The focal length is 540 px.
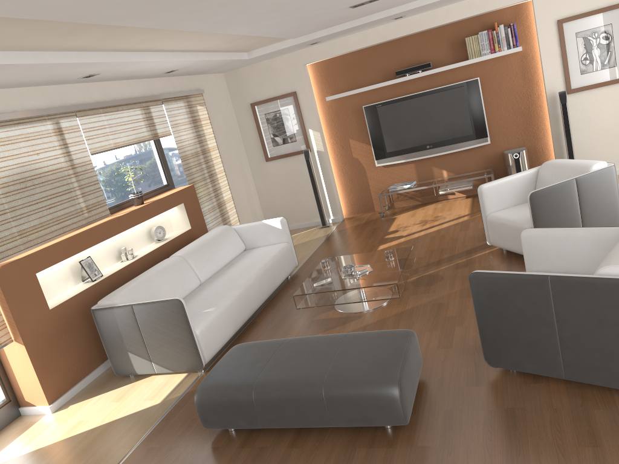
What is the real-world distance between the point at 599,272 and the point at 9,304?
393cm

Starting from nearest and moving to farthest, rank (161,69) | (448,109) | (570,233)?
(570,233), (161,69), (448,109)

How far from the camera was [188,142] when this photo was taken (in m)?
6.73

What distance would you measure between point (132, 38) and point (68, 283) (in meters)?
2.24

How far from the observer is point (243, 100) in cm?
793

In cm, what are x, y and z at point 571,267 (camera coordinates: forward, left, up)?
(337, -165, -23)

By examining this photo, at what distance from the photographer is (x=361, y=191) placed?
26.4 ft

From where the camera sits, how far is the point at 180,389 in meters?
4.03

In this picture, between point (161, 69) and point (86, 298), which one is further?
point (161, 69)

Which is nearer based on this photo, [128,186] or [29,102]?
[29,102]

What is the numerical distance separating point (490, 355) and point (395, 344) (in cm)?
57

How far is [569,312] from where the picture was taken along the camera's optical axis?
8.95ft

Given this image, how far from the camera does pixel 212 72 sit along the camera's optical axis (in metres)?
7.44

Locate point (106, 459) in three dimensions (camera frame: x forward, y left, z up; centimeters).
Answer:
(336, 127, -143)

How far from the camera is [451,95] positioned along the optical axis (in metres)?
7.16

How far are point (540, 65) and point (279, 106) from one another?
11.5 feet

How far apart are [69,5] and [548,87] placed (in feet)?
19.1

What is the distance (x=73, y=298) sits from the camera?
4.57m

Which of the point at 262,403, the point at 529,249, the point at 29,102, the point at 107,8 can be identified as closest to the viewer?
the point at 107,8

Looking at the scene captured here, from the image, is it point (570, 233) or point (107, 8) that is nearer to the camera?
point (107, 8)

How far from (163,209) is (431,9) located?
414 cm

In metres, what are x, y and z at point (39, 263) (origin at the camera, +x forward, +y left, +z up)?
(4.31, 2.17, -0.25)

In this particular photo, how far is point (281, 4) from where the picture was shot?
3.87m
